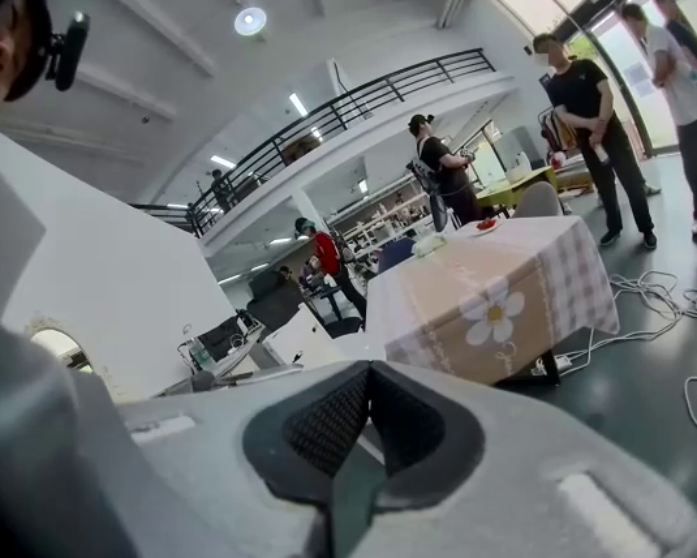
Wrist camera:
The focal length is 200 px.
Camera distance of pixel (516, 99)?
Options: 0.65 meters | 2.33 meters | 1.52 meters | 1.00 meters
2.33 meters
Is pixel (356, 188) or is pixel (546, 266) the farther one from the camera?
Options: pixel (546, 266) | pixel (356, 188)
pixel (356, 188)
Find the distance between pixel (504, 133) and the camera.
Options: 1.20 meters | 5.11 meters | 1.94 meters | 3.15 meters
3.15 meters
